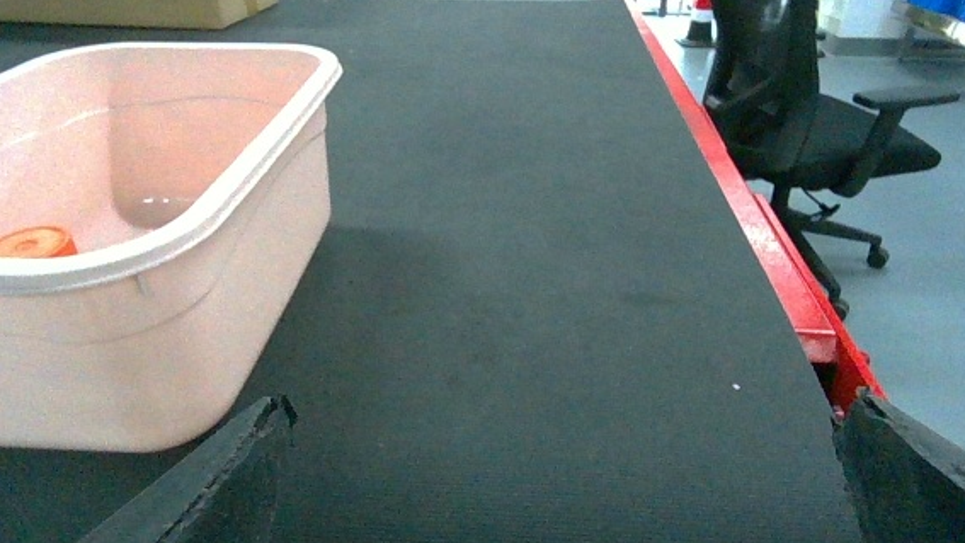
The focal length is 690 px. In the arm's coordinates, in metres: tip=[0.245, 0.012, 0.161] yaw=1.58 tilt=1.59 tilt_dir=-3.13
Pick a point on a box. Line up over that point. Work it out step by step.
Box: pixel (148, 336)
Going straight down, the gripper lands: below the picture
Offset right in the picture: about -0.172 m
Offset up in the picture: about 0.181 m
Picture right, in the arm's axes = (cos(yaw), sin(yaw)) = (cos(1.58), sin(1.58)) = (-0.009, 1.000)
Picture up, in the arm's axes = (-sin(yaw), cos(yaw)) = (-1.000, -0.009)
Move = offset right * picture right + offset up * picture up = -0.172 * (-0.009, 1.000) + 0.181 * (-1.000, -0.009) = (-0.179, -0.174) m
New position = tip + move = (0.245, 0.012) + (-0.179, -0.174) = (0.066, -0.162) m
Distance to move = sqrt((-0.179)^2 + (-0.174)^2) = 0.250 m
Lined up already (within 0.02 m)? 0.250 >= 0.02, so no
